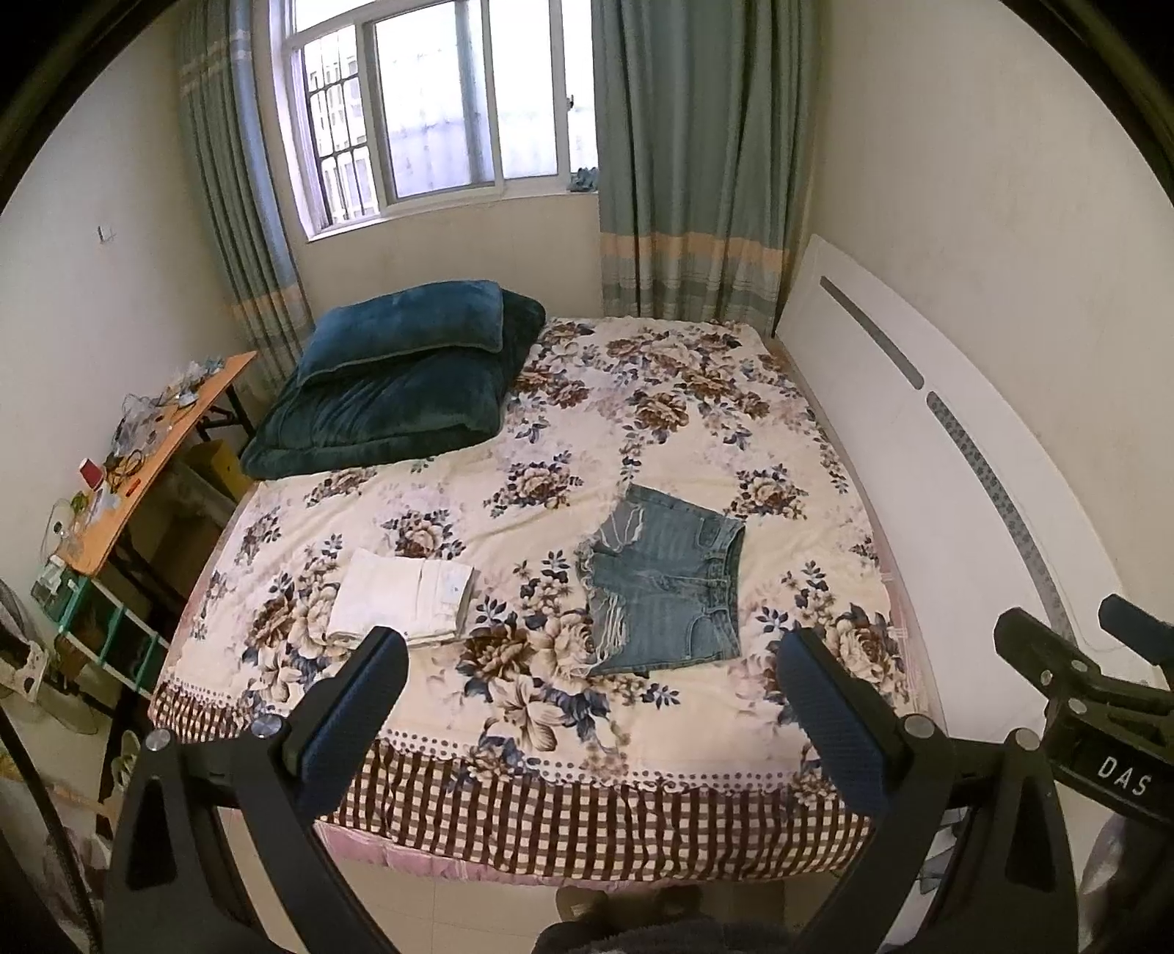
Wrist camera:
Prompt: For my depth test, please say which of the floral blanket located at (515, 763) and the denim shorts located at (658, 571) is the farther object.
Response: denim shorts

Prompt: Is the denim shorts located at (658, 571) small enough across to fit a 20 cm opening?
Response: no

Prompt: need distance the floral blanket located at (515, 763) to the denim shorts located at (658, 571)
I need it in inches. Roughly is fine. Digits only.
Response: 18

